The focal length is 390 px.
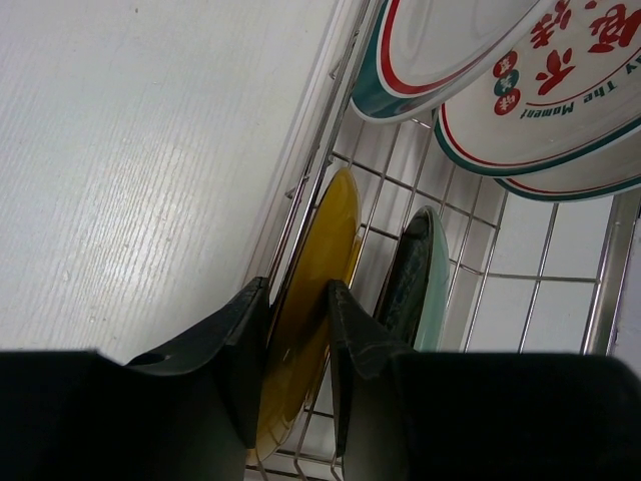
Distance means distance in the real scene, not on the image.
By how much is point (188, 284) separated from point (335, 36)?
22.1 cm

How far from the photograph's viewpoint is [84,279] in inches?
10.03

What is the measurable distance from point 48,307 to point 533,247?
1.308 ft

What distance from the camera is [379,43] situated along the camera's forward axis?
0.249 m

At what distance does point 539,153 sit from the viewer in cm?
20.7

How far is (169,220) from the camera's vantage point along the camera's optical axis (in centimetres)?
27.2

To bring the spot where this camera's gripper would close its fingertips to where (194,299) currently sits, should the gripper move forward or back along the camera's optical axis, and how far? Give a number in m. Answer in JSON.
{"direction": "forward", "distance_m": 0.125}

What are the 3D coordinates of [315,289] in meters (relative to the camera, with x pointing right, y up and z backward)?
(0.001, -0.016, -0.140)

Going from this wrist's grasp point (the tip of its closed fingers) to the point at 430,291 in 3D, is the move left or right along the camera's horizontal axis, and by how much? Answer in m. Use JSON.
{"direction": "right", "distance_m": 0.056}

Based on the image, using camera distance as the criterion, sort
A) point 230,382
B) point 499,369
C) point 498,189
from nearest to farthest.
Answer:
point 499,369
point 230,382
point 498,189

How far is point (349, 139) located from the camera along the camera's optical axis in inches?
12.15

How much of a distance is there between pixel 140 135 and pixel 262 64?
0.106 meters

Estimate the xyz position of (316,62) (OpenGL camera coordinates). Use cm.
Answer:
(0.3, 14.1, -30.4)

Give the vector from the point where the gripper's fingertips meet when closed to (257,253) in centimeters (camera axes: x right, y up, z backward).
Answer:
(-3.5, 1.1, -13.6)

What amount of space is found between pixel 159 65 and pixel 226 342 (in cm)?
25.5

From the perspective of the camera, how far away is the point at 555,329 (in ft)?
1.229

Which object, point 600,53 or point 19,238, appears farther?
point 19,238

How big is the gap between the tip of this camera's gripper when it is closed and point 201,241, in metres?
0.149

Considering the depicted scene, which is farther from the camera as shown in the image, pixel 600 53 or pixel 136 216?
pixel 136 216

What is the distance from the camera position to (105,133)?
263 mm

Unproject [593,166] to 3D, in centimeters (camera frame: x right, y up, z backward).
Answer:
(15.4, 4.2, -21.3)

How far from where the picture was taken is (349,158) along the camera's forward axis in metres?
0.307

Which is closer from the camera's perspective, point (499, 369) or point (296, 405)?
point (499, 369)

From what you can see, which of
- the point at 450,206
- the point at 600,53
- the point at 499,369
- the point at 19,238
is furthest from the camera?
the point at 450,206

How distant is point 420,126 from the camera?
0.328 metres

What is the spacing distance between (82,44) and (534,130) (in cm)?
29.1

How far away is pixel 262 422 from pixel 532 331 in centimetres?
32.3
